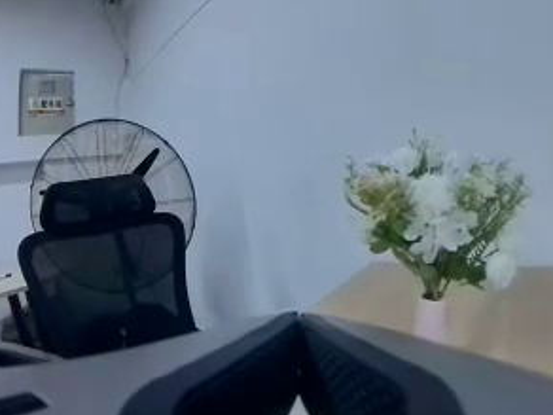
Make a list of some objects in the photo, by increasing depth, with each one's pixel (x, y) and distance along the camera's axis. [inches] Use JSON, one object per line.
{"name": "white flower bouquet", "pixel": [449, 220], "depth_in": 11.0}
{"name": "pink vase", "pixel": [430, 317], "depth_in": 13.6}
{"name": "black mesh office chair", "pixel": [105, 270], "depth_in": 29.5}
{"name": "large black fan", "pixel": [95, 148], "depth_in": 41.5}

